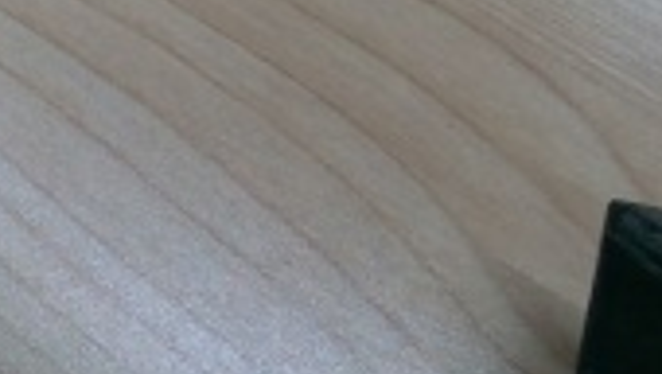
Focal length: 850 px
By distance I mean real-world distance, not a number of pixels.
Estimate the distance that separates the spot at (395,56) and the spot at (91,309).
Around 5.8 centimetres, point to point.
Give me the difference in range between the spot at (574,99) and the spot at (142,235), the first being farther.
The spot at (574,99) is farther by 2.2 centimetres.
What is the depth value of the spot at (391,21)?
Close to 13.1 centimetres.
